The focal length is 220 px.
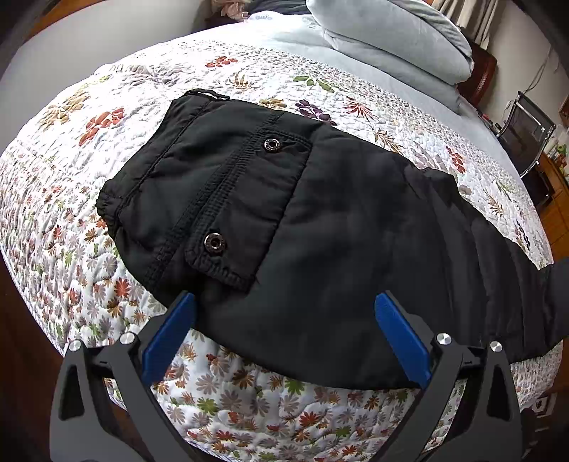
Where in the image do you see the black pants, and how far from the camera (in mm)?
[320,231], 135 mm

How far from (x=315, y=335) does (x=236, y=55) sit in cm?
60.3

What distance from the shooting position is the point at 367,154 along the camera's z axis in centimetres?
17.5

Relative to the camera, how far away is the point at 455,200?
21.7 centimetres

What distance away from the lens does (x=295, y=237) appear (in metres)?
0.13

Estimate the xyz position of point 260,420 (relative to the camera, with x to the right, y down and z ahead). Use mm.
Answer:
(-17, 123, 103)

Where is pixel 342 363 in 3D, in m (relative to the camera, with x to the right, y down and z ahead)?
(0.032, 0.073, 0.105)

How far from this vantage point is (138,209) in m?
0.11

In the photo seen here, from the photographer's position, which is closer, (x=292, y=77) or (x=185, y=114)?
(x=185, y=114)

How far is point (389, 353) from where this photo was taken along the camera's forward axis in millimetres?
109

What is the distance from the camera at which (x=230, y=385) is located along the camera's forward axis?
0.11m

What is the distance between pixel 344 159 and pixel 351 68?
0.65 m

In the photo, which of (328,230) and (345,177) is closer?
(328,230)

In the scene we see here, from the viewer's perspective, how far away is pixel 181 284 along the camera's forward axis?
4.28 inches

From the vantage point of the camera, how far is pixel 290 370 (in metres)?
0.10

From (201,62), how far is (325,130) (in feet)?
1.34

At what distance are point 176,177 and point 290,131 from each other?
0.312ft

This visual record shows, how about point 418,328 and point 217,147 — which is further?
point 217,147

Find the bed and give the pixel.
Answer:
[106, 117]
